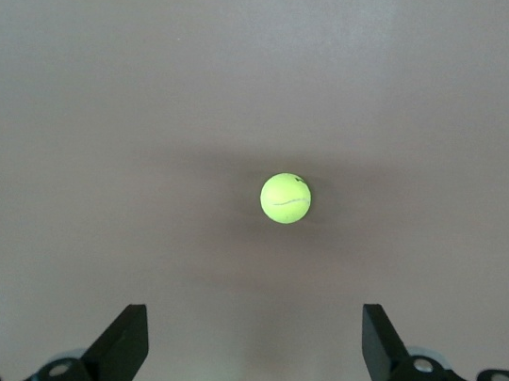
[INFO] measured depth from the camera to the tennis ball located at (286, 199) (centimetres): 46.5
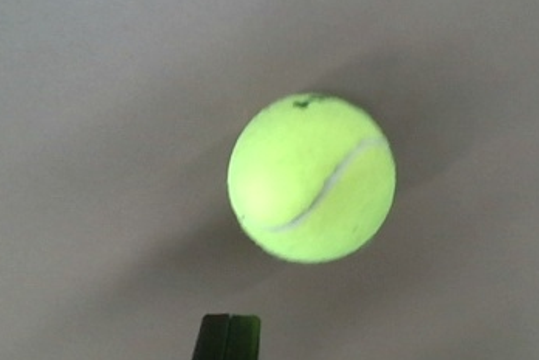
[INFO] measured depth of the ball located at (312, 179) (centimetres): 21.7
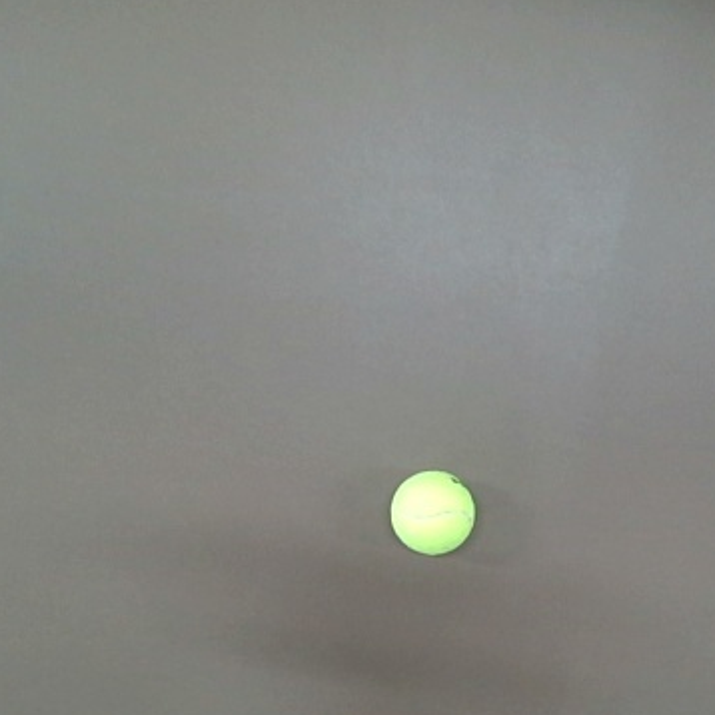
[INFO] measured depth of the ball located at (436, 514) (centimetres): 59.3
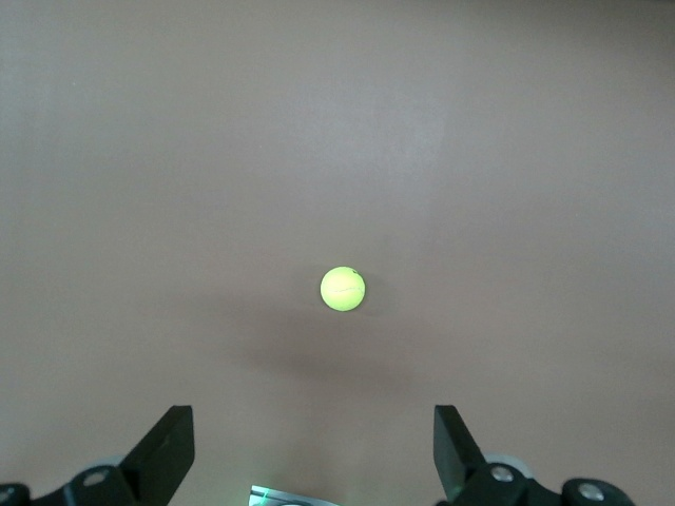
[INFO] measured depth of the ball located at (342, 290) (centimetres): 59.4
